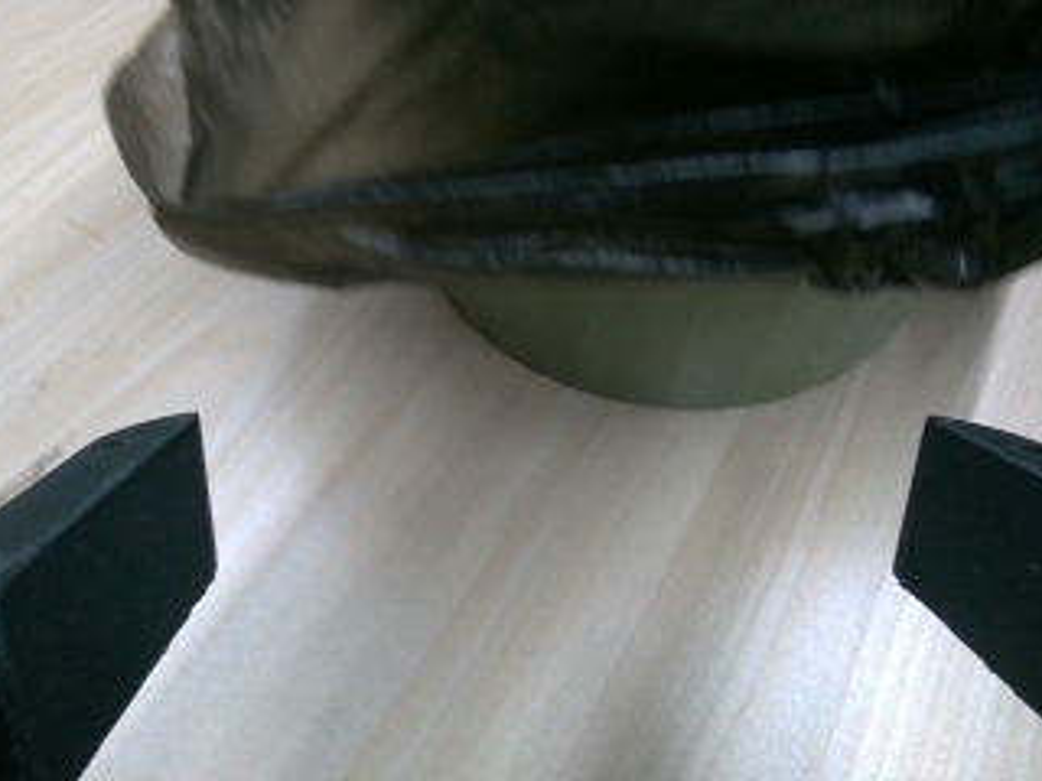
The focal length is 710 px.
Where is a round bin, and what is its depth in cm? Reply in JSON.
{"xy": [665, 349], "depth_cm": 17.5}
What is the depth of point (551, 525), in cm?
18.2
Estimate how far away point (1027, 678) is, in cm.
7.1
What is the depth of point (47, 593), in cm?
5.8
